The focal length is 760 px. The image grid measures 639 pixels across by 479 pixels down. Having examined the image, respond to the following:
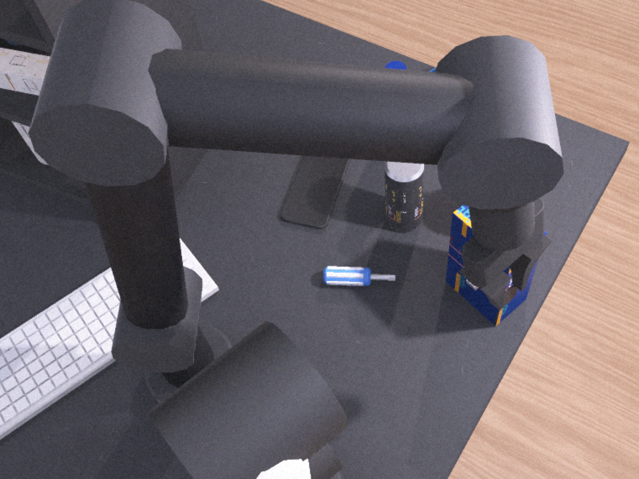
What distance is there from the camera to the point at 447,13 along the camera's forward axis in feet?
7.703

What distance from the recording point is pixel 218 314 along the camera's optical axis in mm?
1067

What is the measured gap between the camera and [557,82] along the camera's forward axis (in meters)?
2.162

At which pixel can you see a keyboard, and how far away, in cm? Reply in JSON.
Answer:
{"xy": [56, 352], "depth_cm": 104.1}

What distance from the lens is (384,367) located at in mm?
1003

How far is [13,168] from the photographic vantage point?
1221mm

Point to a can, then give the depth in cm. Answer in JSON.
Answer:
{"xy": [404, 195], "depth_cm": 102.1}

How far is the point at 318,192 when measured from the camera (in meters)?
1.149

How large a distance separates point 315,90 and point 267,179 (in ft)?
2.135

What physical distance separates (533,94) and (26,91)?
756mm

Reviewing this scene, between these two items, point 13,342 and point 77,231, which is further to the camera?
point 77,231

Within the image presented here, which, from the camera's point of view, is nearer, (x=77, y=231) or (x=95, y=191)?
(x=95, y=191)

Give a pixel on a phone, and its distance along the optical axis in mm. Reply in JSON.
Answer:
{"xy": [315, 191], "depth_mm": 1150}

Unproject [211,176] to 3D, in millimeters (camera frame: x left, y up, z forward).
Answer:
(171, 100, 1195)

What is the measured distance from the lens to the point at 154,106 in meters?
0.511

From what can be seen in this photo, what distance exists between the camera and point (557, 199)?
1.112m

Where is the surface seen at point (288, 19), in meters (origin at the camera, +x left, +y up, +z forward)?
(0.056, 0.397, 1.362)

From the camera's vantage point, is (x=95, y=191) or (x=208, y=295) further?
(x=208, y=295)

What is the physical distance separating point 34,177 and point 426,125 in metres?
0.848

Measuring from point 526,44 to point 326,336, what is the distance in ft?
1.824

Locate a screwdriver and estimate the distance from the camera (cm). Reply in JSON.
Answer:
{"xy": [352, 276], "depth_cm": 104.9}
